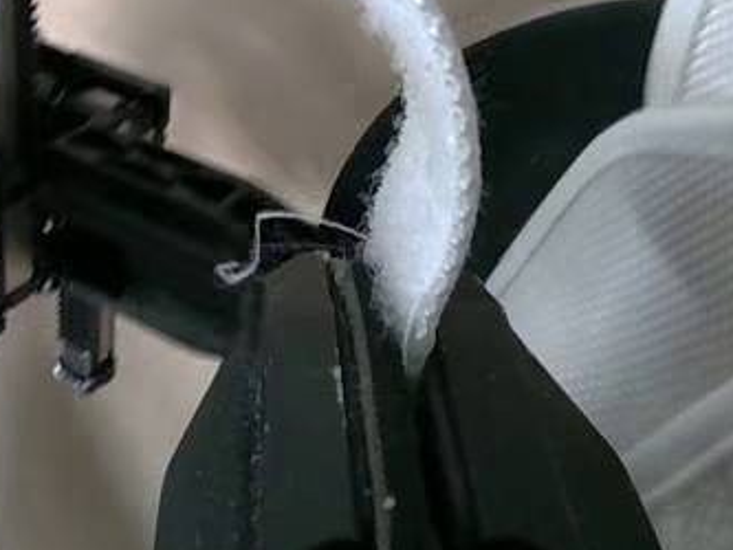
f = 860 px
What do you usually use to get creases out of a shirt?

A clothes iron

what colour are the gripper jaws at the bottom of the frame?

Black or very dark grey

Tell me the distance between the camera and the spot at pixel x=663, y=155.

about 11.4 centimeters

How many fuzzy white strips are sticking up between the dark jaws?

There is one.

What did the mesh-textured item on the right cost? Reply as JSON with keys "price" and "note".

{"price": null, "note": "can't tell the price from the photo"}

